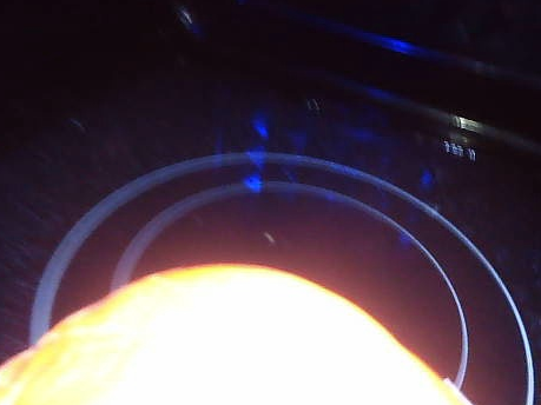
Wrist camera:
Measured from the camera, the point at x=145, y=27 is 31.4 cm away.
The point at x=17, y=190 sits 20.5 cm from the camera.
Relative to the camera, the point at x=320, y=67 sits at a depth of 31.4 cm.
Seen from the camera, the point at x=145, y=26 lies at a depth of 31.4 cm.
The z-distance from the camera to the point at x=536, y=87 is 29.6 cm.
The point at x=510, y=71 lies at roughly 29.6 cm from the camera.
The distance from the camera to the point at x=202, y=51 is 32.1 cm.
The point at x=202, y=51 lies at a distance from the point at x=320, y=67 of about 7.1 cm.
